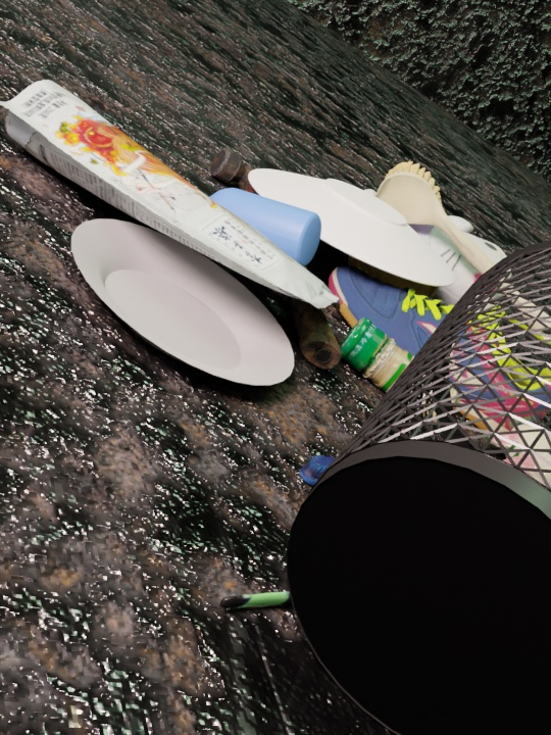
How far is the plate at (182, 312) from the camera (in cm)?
65.0
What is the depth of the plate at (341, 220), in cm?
93.4
